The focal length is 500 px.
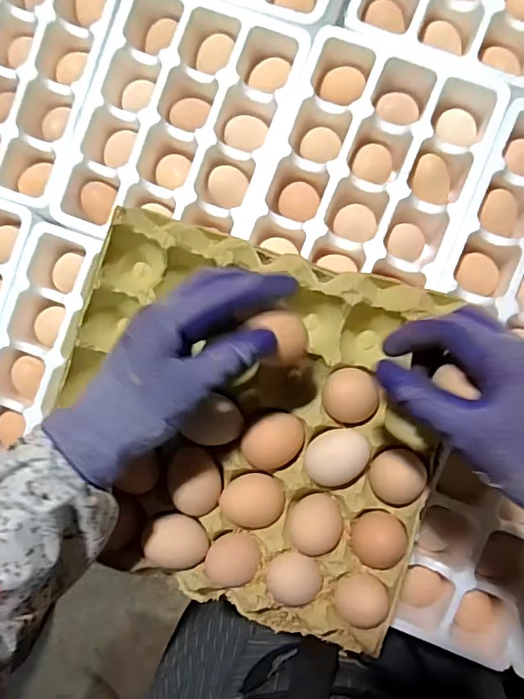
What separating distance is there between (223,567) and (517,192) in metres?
0.429

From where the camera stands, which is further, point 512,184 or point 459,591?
point 512,184

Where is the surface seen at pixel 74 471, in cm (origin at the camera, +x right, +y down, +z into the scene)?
(-10.6, 7.1, 27.8)

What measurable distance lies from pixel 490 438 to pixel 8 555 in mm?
266

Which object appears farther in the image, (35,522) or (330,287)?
(330,287)

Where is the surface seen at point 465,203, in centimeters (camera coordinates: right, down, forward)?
(18.3, -12.7, 46.8)

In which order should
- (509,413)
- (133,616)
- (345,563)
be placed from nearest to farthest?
(509,413)
(345,563)
(133,616)

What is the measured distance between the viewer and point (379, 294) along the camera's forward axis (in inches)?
16.11

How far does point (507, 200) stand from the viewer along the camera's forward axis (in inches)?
19.51

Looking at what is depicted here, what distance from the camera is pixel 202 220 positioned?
507 millimetres

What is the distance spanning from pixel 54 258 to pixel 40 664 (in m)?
1.268

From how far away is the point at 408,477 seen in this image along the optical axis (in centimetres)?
36.2

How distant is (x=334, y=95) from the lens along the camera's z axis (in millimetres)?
525

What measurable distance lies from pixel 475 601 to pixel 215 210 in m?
0.459

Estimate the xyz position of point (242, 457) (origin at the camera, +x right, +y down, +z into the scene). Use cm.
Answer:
(-1.5, 8.6, 37.8)

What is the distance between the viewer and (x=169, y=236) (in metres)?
0.396

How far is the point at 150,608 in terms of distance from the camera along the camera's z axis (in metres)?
1.401

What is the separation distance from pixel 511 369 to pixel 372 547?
17.5cm

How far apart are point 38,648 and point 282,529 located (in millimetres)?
1299

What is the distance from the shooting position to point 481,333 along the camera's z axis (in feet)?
0.881

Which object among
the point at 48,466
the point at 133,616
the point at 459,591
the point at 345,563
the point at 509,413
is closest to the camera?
the point at 509,413

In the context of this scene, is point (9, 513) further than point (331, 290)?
No

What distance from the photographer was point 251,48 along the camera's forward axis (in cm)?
53.1
